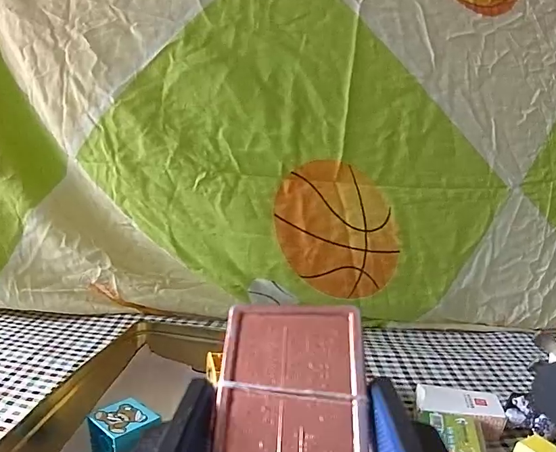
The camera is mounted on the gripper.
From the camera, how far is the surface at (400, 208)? 47.5 cm
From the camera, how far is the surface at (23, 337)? 39.6 cm
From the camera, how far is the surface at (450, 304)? 50.5 cm
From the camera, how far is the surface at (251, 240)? 46.4 cm
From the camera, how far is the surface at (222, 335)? 35.8 cm
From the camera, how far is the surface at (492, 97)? 47.1 cm
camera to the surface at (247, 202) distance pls 45.8 cm
